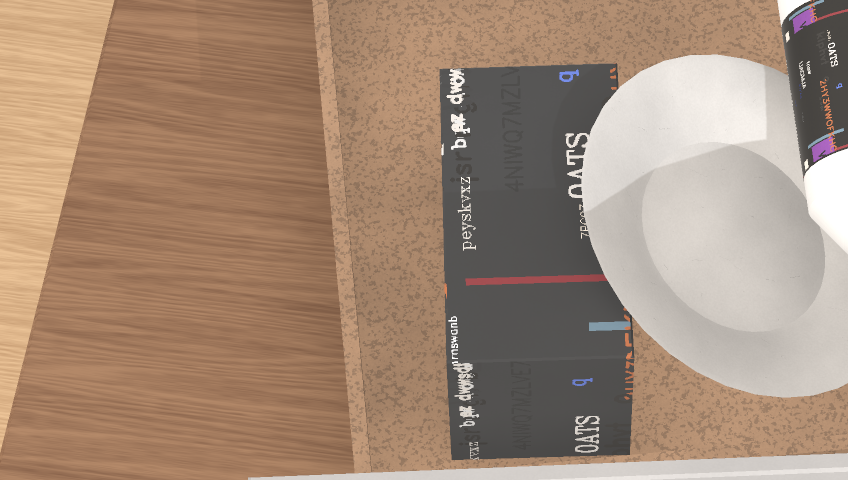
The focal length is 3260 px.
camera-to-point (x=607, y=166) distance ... 122cm
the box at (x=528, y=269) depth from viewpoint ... 121cm
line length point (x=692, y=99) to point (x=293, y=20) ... 20cm
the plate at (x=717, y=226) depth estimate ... 124cm
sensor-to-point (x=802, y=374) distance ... 122cm
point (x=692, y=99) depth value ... 125cm
